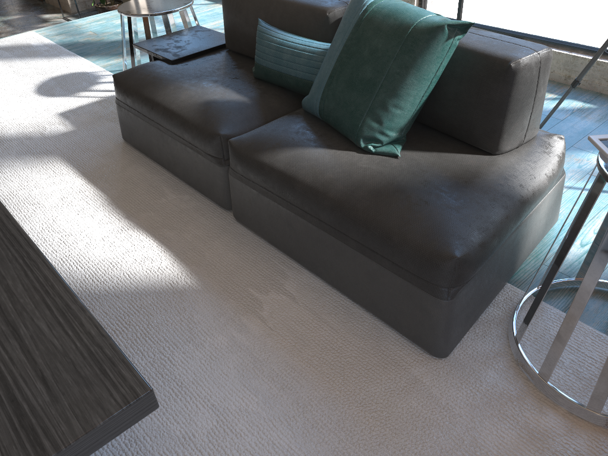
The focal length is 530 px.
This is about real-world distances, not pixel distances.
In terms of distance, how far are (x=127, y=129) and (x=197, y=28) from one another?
30.7 inches

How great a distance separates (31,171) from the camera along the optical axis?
8.44 feet

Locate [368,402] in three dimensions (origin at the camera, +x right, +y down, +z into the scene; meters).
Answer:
(0.17, 0.47, 1.43)

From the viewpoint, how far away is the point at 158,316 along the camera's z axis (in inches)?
67.7

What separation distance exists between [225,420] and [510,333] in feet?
2.83

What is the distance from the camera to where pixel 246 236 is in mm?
2048

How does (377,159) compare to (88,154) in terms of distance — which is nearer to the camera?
(377,159)

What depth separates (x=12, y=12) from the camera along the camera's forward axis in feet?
23.1

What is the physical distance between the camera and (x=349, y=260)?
64.7 inches

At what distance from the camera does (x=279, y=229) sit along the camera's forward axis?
6.19 ft

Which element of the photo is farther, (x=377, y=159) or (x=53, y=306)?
(x=377, y=159)

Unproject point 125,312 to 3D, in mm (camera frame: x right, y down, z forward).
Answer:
(-590, 280, 1742)

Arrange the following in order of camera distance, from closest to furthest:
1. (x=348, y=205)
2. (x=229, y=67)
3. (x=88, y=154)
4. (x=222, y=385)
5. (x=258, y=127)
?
1. (x=222, y=385)
2. (x=348, y=205)
3. (x=258, y=127)
4. (x=229, y=67)
5. (x=88, y=154)

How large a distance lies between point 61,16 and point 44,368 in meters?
6.77

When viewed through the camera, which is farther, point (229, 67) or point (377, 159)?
point (229, 67)

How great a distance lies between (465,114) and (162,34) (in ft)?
10.8

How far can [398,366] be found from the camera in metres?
1.52

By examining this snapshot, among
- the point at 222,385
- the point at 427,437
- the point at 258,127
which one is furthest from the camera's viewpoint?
the point at 258,127

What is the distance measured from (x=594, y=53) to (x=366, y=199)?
2113mm

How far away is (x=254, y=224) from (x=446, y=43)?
927 millimetres

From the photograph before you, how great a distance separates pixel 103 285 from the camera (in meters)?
1.85

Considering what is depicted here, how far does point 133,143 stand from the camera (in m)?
2.67

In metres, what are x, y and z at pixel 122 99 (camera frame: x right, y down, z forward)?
(-0.88, -0.62, 2.54)
